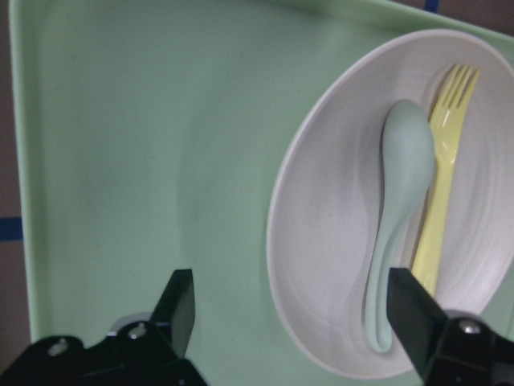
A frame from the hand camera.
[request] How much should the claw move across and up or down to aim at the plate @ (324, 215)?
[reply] Translate 2.1 cm right and 1.5 cm up.
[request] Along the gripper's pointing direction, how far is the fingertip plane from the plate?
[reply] Around 5.5 cm forward.
